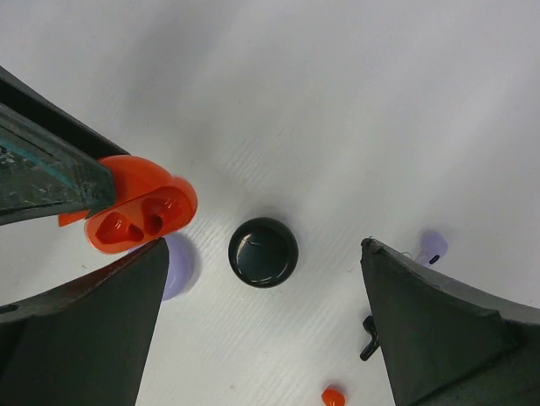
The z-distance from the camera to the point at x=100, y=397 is 0.09 m.
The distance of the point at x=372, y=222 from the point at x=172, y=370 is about 0.19 m.
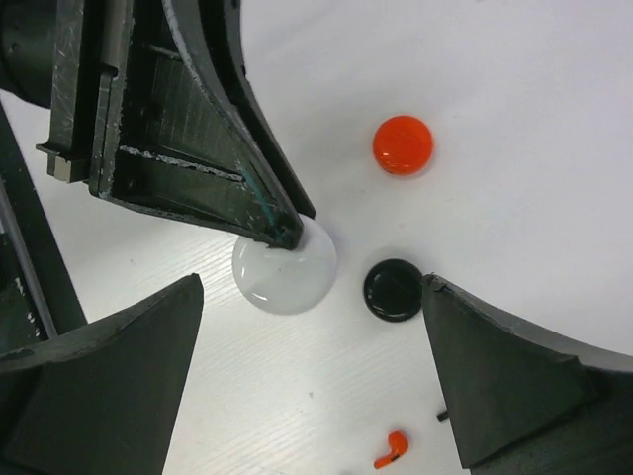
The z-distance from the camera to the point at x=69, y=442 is 0.07 m.
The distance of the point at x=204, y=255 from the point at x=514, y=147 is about 0.28 m.
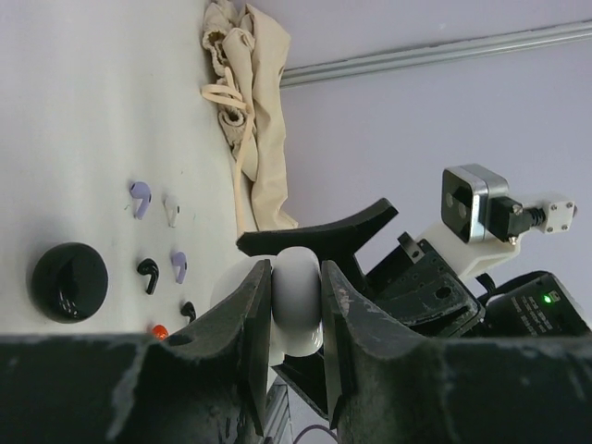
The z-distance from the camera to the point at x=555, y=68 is 0.80 m.
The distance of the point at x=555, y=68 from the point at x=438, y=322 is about 0.89 m.
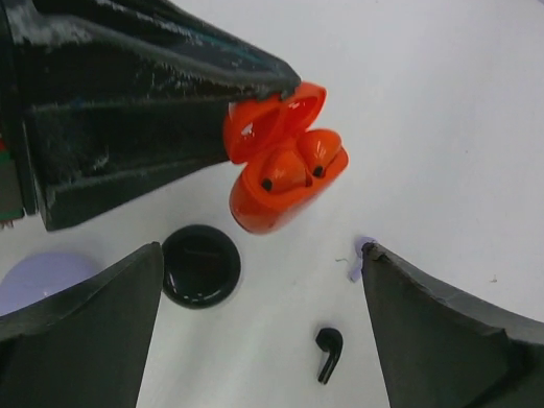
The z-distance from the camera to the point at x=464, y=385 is 0.07 m.
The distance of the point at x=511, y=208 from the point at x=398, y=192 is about 0.11 m.
